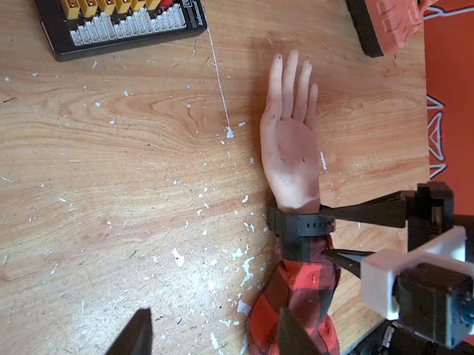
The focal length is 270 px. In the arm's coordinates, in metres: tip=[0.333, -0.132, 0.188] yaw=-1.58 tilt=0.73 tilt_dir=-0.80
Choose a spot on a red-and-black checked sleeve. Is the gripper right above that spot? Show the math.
Red-and-black checked sleeve: pixel (302, 285)
Spot straight below the gripper: (110, 235)
Offset right in the picture ~ 0.191 m
Offset up in the picture ~ -0.064 m
Picture right, in the arm's axes = (cos(yaw), sin(yaw)) = (cos(-1.58), sin(-1.58)) = (-0.009, -1.000)
Picture up, in the arm's axes = (-sin(yaw), cos(yaw)) = (1.000, -0.009)
Move = offset right * picture right + offset up * picture up = 0.191 * (-0.009, -1.000) + (-0.064) * (1.000, -0.009) = (-0.066, -0.190) m
Target = tip + move = (0.333, -0.132) + (-0.066, -0.190) = (0.267, -0.322) m
Length of the move = sqrt((-0.066)**2 + (-0.190)**2) = 0.201 m
Lined up (within 0.02 m)? 0.201 >= 0.02, so no
